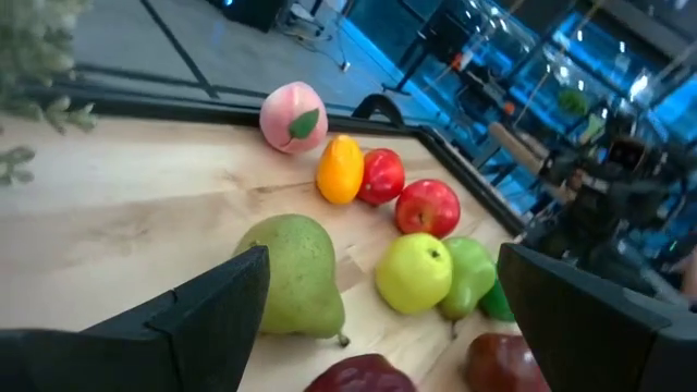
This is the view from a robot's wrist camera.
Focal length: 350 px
left or right of the gripper, the green pear located at (303, 310)? Answer: left
How far above or below the gripper's pointing line is the green pear located at (303, 310) in the wrist camera image? Answer: down by 82 mm
How much more must the gripper move forward for its fingers to be level with the green pear located at (303, 310)? Answer: ~82 mm
